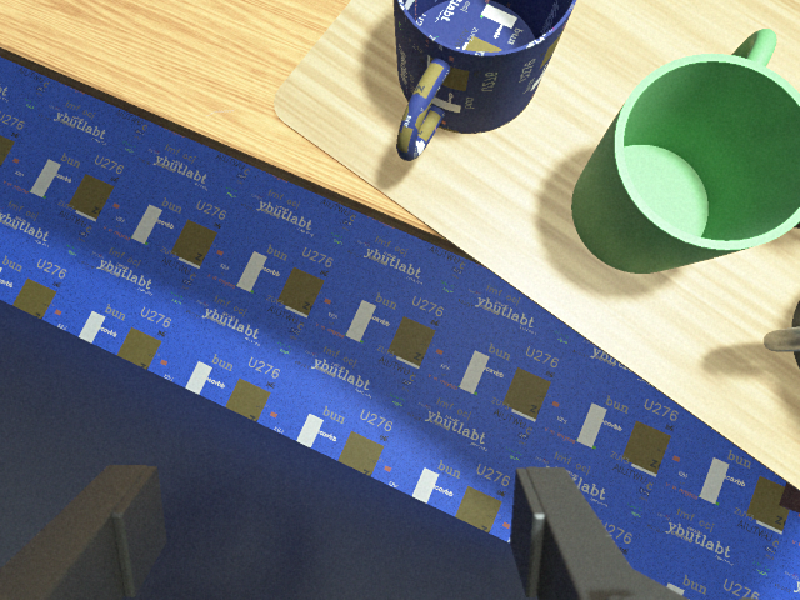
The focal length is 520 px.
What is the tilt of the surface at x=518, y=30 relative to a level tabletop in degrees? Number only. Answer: 0
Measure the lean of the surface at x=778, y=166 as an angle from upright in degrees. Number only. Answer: 3
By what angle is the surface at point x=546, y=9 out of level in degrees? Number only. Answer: 89
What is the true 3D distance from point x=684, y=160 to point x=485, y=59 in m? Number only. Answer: 0.141
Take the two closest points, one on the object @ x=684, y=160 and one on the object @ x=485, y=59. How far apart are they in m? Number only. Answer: 0.044
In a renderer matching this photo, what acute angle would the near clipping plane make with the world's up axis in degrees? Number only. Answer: 82
